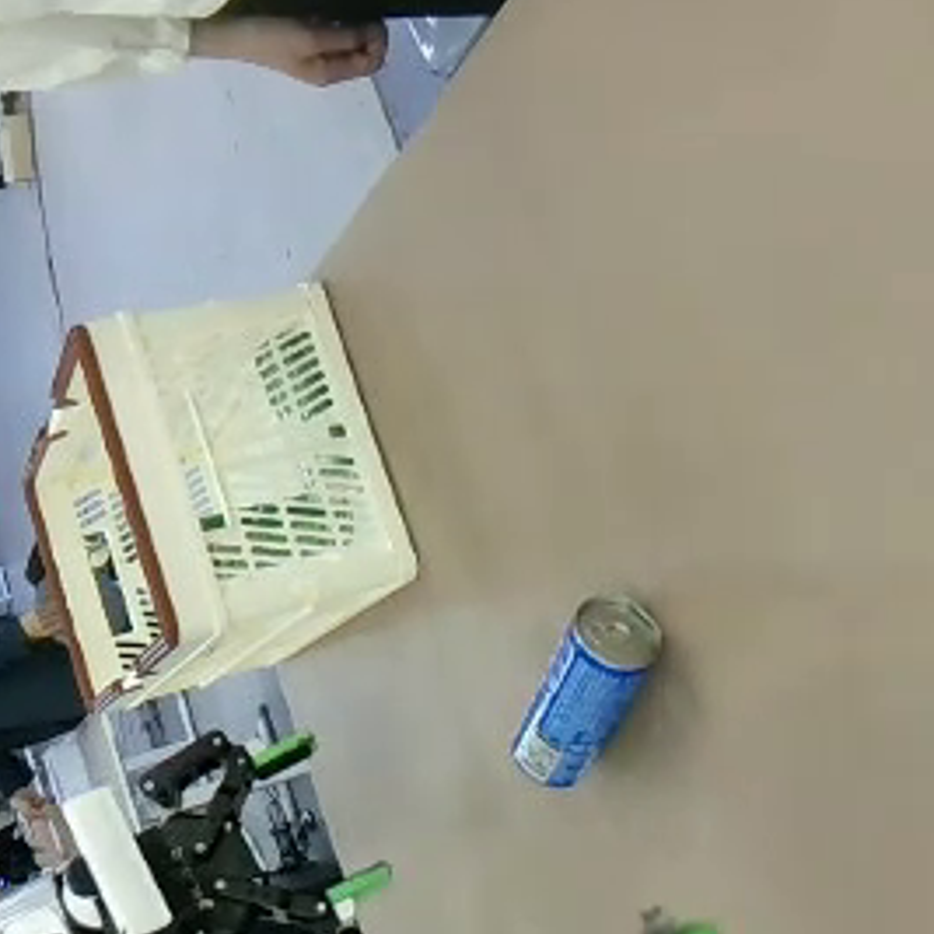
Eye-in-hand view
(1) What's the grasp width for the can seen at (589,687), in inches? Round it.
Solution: 2 inches
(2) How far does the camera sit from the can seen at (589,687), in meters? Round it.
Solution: 0.70 meters
